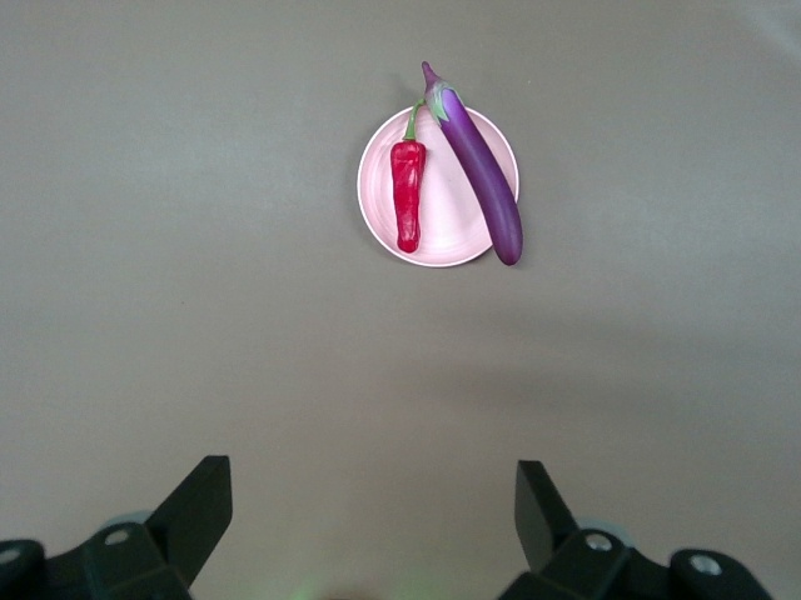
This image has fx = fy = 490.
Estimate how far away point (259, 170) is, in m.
0.61
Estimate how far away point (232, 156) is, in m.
0.61
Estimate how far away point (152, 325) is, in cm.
63.9
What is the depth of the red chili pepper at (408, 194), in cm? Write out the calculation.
Real size ≈ 16.6 cm
Edge pixels: (408, 118), (408, 253)
Size in the image = 253 - 118 = 135 px
Distance = focal length * real size / size in the image = 490 * 16.6 / 135 = 60.3 cm
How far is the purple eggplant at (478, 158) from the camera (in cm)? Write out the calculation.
Real size ≈ 3.8 cm
Edge pixels: (461, 167), (492, 153)
Size in the image = sqrt((492 - 461)^2 + (167 - 153)^2) = 34 px
Distance = focal length * real size / size in the image = 490 * 3.8 / 34 = 54.8 cm
